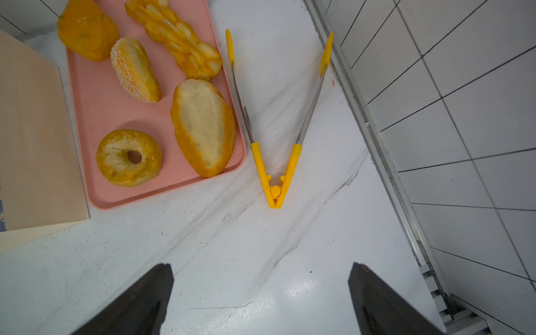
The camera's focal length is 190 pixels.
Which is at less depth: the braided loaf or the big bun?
the big bun

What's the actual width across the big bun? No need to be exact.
9 centimeters

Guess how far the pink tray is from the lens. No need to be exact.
34 centimeters

